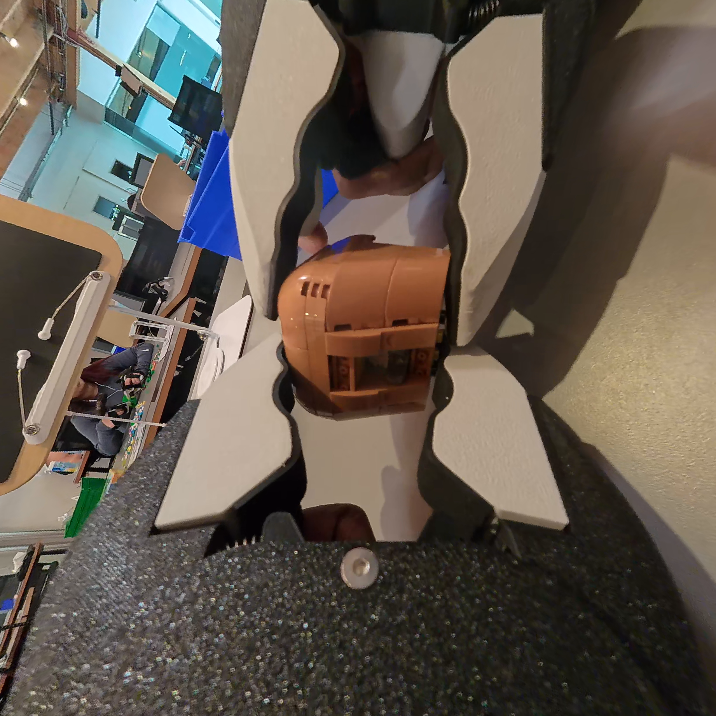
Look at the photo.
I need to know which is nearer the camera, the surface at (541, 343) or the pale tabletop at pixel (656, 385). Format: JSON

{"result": "pale tabletop at pixel (656, 385)"}

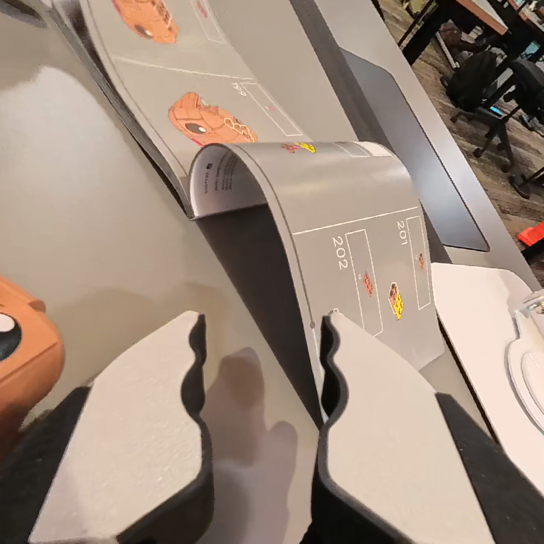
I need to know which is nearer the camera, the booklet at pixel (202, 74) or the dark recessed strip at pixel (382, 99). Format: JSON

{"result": "booklet"}

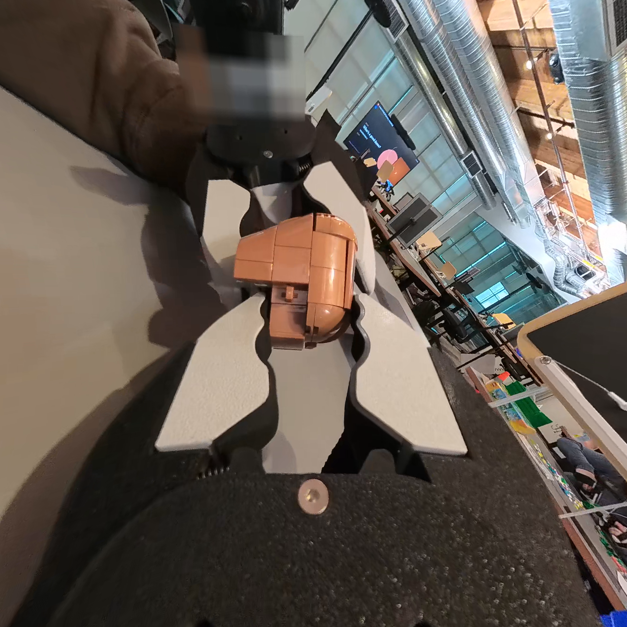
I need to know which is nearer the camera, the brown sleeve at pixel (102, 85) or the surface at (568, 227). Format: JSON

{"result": "brown sleeve at pixel (102, 85)"}

